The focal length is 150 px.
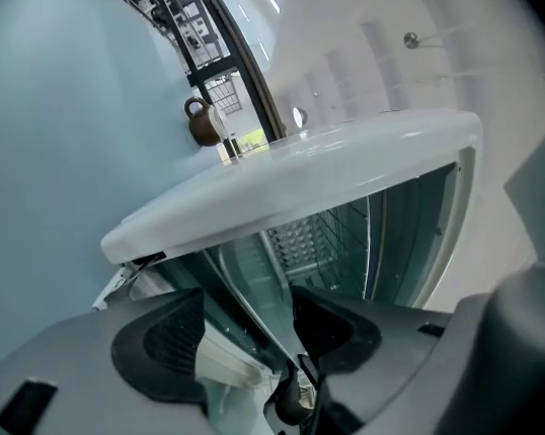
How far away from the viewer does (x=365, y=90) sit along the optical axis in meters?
2.405

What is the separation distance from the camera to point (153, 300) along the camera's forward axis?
0.056 metres

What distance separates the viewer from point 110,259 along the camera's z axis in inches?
2.38

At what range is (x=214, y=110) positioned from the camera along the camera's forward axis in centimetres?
29.9

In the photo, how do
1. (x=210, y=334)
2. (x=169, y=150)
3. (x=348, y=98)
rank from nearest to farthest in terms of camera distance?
(x=210, y=334) → (x=169, y=150) → (x=348, y=98)

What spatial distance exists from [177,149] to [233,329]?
0.294m

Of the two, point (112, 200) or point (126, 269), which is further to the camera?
point (112, 200)

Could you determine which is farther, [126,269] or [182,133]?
[182,133]

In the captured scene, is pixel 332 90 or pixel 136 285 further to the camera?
pixel 332 90

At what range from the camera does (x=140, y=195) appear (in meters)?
0.123

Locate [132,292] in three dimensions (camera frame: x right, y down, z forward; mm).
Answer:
(-85, 48, 66)

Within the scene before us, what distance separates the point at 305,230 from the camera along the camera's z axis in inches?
14.52

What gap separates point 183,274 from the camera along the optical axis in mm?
120

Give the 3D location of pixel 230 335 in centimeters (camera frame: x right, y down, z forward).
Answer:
(-4.6, 14.1, 15.1)

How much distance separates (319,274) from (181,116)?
518 mm

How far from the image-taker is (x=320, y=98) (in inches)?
135.35

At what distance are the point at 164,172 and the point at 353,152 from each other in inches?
8.60

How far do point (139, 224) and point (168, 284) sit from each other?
0.065 meters

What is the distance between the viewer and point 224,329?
145mm

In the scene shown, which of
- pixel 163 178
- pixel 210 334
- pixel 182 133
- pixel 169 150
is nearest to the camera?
pixel 210 334

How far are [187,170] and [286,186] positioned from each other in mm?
256

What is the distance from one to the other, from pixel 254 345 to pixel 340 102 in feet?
14.654

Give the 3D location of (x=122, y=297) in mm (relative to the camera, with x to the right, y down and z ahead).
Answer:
(-98, 56, 67)
